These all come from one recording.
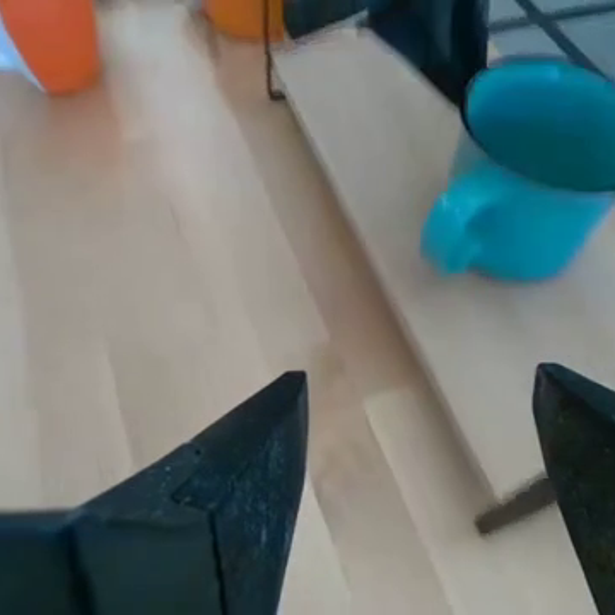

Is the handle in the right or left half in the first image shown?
right

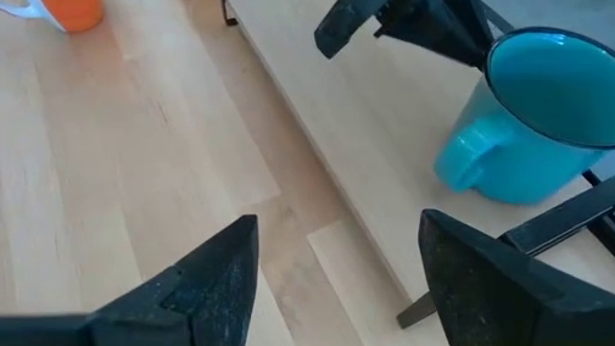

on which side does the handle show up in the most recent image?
right

